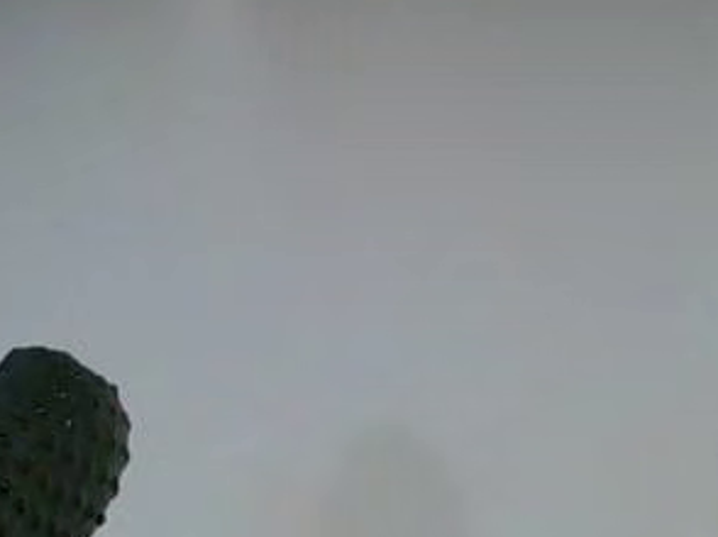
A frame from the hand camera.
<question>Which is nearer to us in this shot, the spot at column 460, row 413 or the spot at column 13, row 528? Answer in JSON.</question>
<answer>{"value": "spot at column 13, row 528"}</answer>
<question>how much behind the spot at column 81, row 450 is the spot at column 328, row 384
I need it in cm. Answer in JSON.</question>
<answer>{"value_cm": 10.9}</answer>
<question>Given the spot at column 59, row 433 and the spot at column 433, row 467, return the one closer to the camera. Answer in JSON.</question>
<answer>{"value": "spot at column 59, row 433"}</answer>
